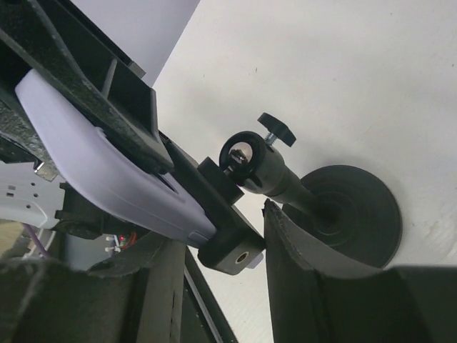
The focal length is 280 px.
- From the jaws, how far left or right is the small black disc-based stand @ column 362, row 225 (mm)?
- 123 millimeters right
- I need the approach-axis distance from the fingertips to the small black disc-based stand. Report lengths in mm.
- 45 millimeters
